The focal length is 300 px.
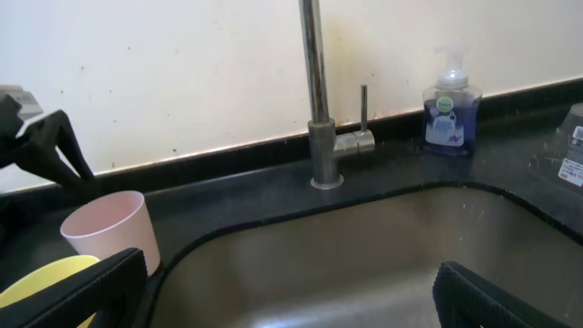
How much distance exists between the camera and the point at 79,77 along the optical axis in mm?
325

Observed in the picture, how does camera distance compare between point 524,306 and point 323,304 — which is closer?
point 524,306

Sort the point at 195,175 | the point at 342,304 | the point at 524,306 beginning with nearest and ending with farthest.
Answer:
1. the point at 524,306
2. the point at 342,304
3. the point at 195,175

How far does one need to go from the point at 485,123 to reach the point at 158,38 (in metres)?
0.411

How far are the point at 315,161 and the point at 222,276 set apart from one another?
15.1cm

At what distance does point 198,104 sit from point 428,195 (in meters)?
0.276

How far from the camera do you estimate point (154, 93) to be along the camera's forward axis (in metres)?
0.340

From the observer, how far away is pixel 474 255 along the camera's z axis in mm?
295

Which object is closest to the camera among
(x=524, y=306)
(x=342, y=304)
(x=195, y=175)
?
(x=524, y=306)

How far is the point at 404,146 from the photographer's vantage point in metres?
0.374

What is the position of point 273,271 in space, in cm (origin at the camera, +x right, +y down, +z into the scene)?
(-1.8, 10.5, 30.3)

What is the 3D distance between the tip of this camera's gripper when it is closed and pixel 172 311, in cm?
21.0

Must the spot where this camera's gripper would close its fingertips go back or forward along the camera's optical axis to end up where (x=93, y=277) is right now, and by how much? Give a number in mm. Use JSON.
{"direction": "back", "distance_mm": 26}

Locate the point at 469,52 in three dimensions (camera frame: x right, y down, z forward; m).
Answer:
(0.219, -0.142, 0.363)

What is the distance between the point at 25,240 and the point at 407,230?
0.426 meters

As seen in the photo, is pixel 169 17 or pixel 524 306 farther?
pixel 169 17

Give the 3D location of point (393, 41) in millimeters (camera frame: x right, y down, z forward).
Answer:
(119, -147, 346)

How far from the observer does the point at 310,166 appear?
1.196 ft

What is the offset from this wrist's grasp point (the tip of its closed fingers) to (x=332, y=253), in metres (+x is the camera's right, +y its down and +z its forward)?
(0.042, 0.060, 0.210)

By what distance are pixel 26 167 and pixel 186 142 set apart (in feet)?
0.538

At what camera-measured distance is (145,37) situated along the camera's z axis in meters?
0.317

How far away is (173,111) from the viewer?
1.150 feet

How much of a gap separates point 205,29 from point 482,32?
0.325 metres

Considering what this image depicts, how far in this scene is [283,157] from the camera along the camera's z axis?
0.374 meters

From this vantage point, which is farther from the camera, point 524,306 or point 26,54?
point 26,54

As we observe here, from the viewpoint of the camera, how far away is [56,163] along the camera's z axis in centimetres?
23.1

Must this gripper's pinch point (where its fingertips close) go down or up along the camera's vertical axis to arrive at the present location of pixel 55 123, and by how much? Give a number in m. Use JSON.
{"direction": "up", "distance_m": 0.065}
